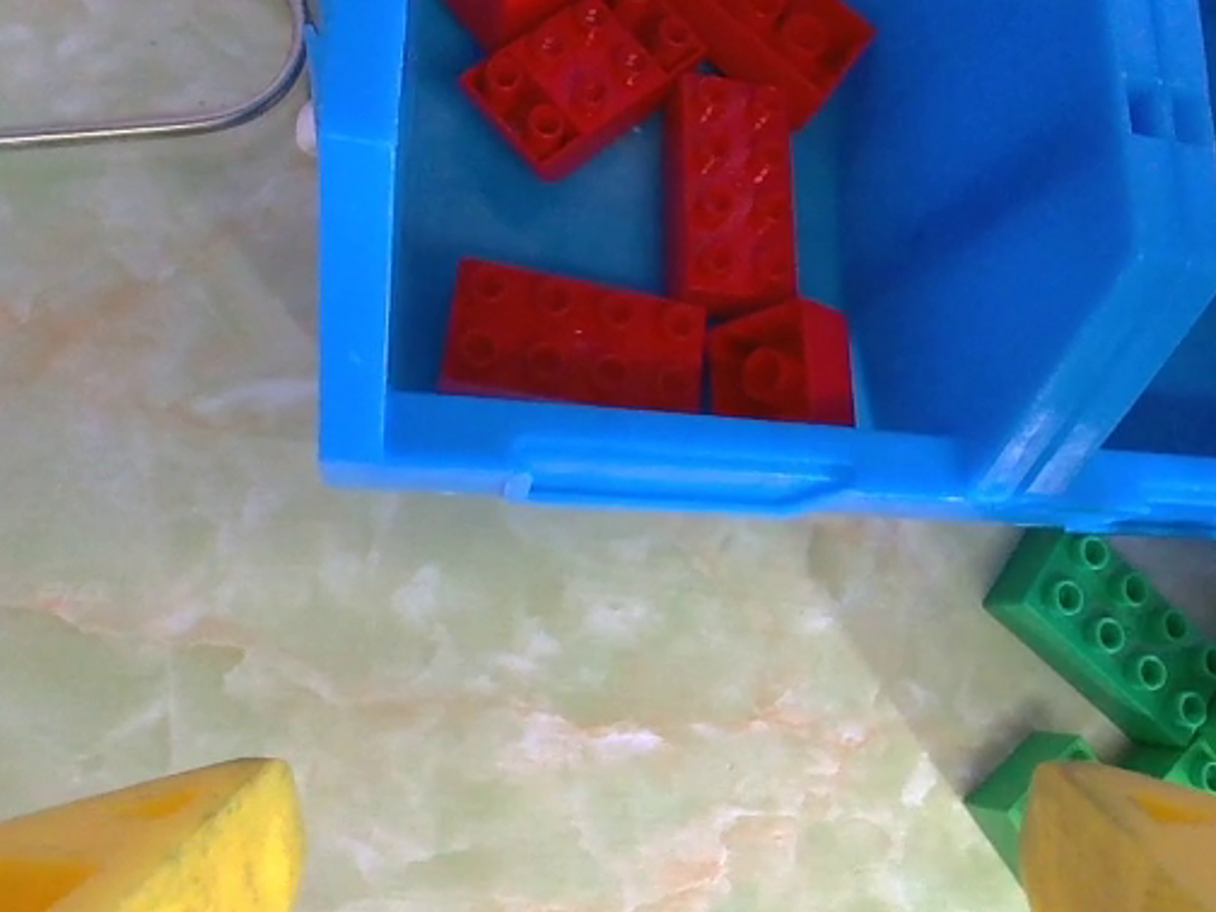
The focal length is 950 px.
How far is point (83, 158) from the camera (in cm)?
23.2
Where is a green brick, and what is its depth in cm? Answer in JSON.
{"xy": [1070, 597], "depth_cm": 25.9}
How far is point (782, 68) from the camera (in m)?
0.26
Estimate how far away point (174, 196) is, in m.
0.24
